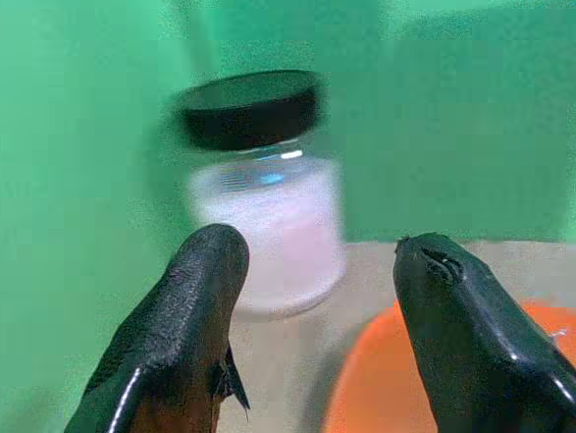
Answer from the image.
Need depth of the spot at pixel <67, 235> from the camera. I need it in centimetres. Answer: 26.9
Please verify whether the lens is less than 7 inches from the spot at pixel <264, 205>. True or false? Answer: False.
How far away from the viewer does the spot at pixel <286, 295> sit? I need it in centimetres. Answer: 33.2
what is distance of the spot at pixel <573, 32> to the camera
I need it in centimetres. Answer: 26.6
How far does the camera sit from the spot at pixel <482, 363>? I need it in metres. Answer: 0.062
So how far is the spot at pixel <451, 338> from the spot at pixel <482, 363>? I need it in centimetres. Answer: 0.9
